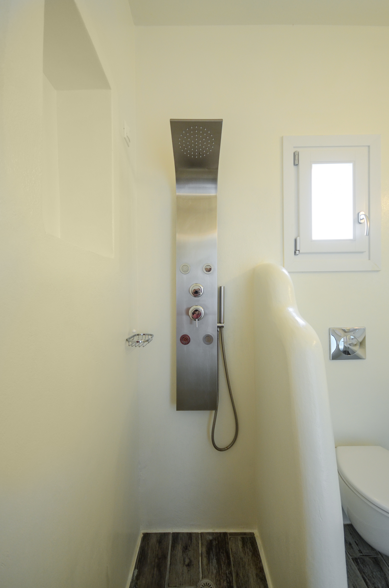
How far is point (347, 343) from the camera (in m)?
1.314
